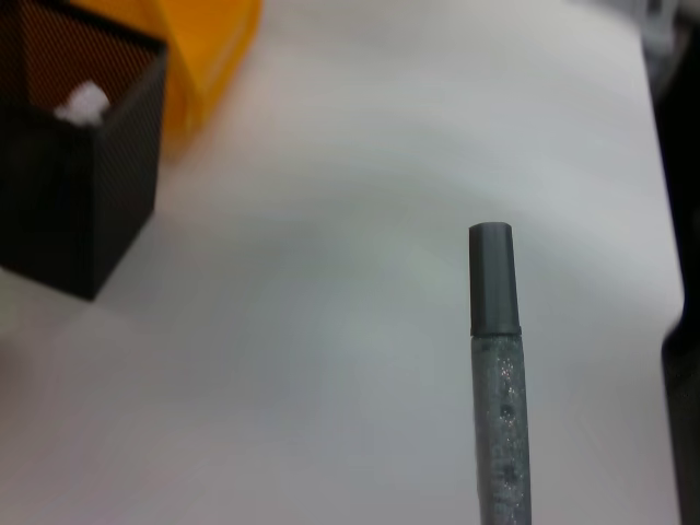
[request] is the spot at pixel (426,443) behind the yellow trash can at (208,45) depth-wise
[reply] nope
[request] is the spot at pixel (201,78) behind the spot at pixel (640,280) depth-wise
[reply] nope
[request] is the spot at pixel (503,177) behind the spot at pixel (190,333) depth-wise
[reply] yep
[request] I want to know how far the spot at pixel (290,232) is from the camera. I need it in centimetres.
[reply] around 40.2 centimeters
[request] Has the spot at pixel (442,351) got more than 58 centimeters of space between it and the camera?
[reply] nope
